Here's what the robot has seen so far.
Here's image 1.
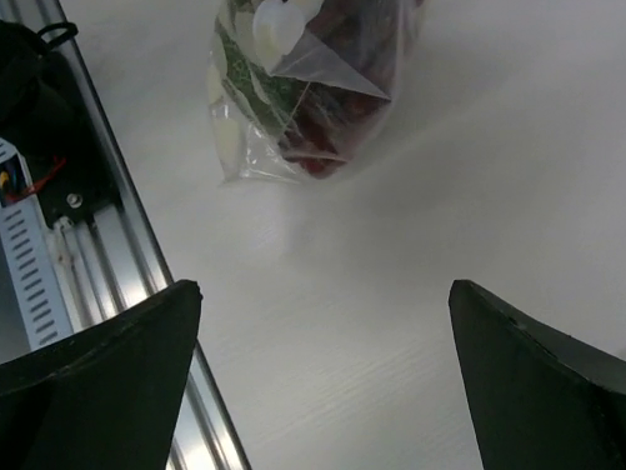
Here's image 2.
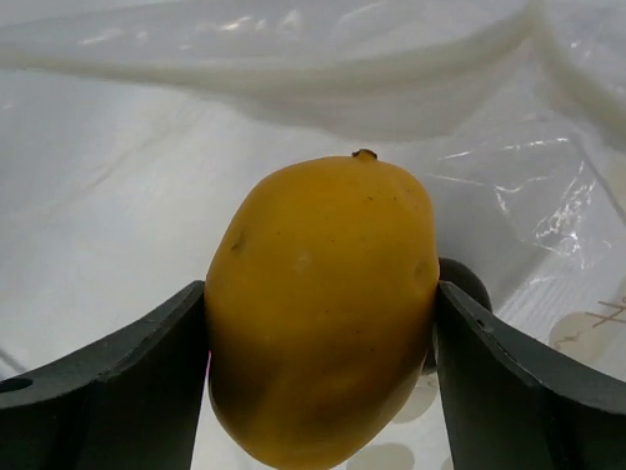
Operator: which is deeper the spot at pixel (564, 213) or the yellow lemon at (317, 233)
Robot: It would be the spot at pixel (564, 213).
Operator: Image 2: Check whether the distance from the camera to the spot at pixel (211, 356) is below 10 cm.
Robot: Nope
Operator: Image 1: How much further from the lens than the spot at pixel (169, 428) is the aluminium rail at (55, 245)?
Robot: By about 32.8 cm.
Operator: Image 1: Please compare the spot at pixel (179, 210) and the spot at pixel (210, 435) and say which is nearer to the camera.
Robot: The spot at pixel (210, 435) is in front.
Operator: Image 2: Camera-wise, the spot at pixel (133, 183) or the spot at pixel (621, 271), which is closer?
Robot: I'd say the spot at pixel (621, 271).
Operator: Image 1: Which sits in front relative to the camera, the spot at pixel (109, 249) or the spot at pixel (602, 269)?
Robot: Looks like the spot at pixel (602, 269).
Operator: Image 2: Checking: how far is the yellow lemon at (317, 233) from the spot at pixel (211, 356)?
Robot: Looks like 4.6 cm.
